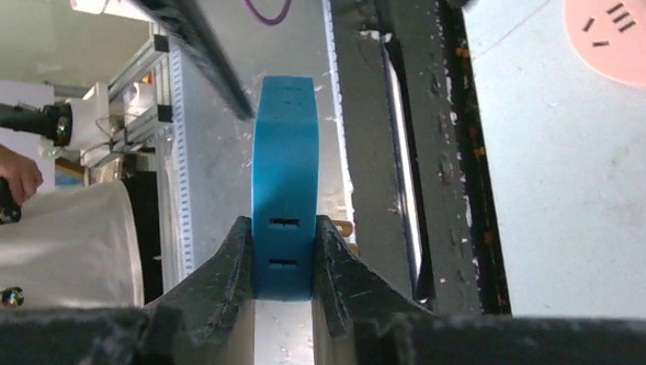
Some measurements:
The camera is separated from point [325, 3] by 0.483 meters.
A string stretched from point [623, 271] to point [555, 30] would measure 0.158 meters.
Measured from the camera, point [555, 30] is 0.321 meters away.
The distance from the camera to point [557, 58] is 0.320 meters.
